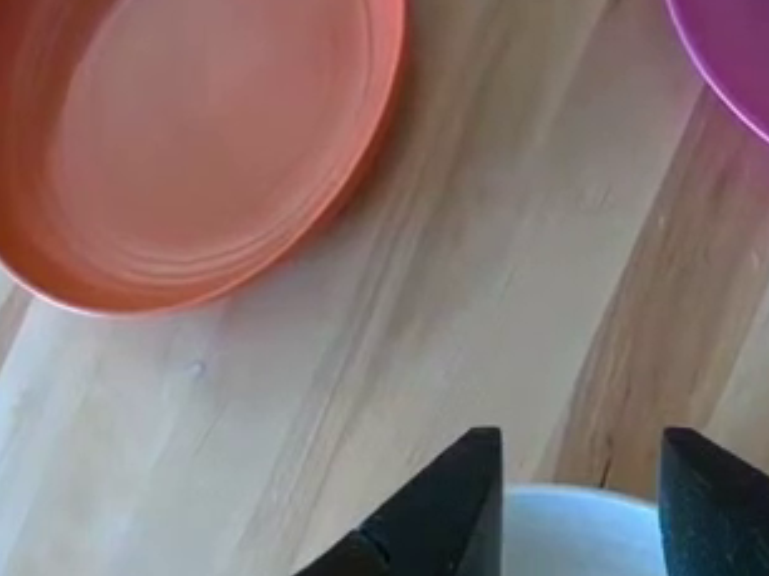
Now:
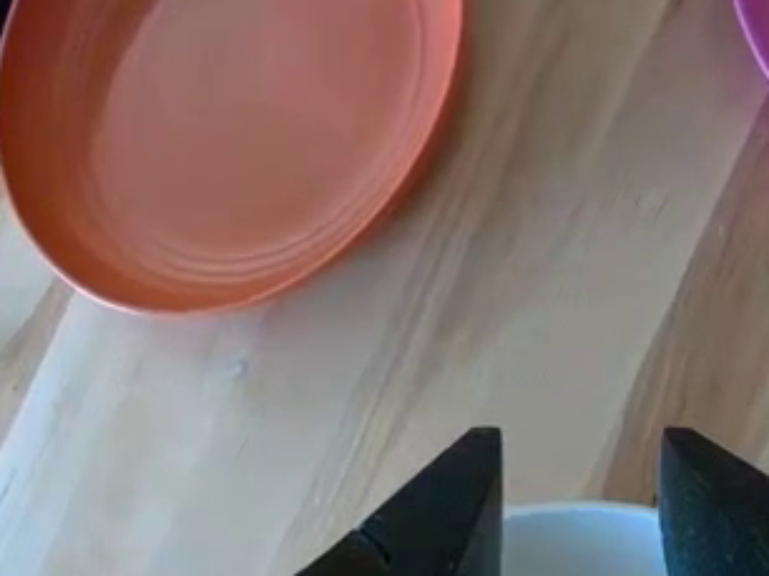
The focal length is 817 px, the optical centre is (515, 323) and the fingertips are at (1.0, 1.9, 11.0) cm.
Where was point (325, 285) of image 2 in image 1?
[280, 282]
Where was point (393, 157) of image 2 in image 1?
[340, 155]
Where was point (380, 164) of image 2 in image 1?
[329, 163]
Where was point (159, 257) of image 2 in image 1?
[116, 260]
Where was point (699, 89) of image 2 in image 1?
[637, 85]
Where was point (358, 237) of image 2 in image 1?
[307, 233]
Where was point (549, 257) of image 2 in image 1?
[496, 251]
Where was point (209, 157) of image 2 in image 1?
[164, 161]
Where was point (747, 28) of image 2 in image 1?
[679, 24]
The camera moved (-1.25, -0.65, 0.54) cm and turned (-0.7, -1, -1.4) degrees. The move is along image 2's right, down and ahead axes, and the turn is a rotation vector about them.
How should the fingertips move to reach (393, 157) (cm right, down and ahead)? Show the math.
Match in image 1: (340, 155)
Lens distortion: small
With the camera's turn undone = (340, 155) rotated by (0.7, 1, 1.4) degrees = (359, 141)
Disparity in x = 359 − 393 = -34 px
Pixels from centre = 359 − 515 = -156 px
Depth = (focal length × move right − pixels from centre × move ahead) ÷ disparity = (817 × (-1.25) − (-156) × 0.54) ÷ (-34) = (-1021.25 − (-84.24)) ÷ (-34) = -937.01 ÷ (-34) = 27.6 cm
Right of the camera = (x − centre x) × depth ÷ focal length = (393 − 515) × 27.6 ÷ 817 = -4.1 cm
Down from the camera = (y − centre y) × depth ÷ focal length = (157 − 323) × 27.6 ÷ 817 = -5.6 cm
From the fingertips = (right, down, depth) − fingertips = (-4.1, -5.6, 27.6) − (1.0, 1.9, 11.0) = (-5.1, -7.5, 16.6) cm
Between the fingers? no
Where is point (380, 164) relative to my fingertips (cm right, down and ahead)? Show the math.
Match in image 1: (329, 163)
Lens distortion: small
With the camera's turn undone = (329, 163) rotated by (0.7, 1, 1.4) degrees = (348, 149)
Disparity in x = 348 − 380 = -32 px
Pixels from centre = 348 − 515 = -167 px
Depth = (focal length × move right − pixels from centre × move ahead) ÷ disparity = (817 × (-1.25) − (-167) × 0.54) ÷ (-32) = (-1021.25 − (-90.18)) ÷ (-32) = -931.07 ÷ (-32) = 29.1 cm
Right of the camera = (x − centre x) × depth ÷ focal length = (380 − 515) × 29.1 ÷ 817 = -4.8 cm
Down from the camera = (y − centre y) × depth ÷ focal length = (164 − 323) × 29.1 ÷ 817 = -5.7 cm
From the fingertips = (right, down, depth) − fingertips = (-4.8, -5.7, 29.1) − (1.0, 1.9, 11.0) = (-5.8, -7.6, 18.1) cm
Between the fingers? no
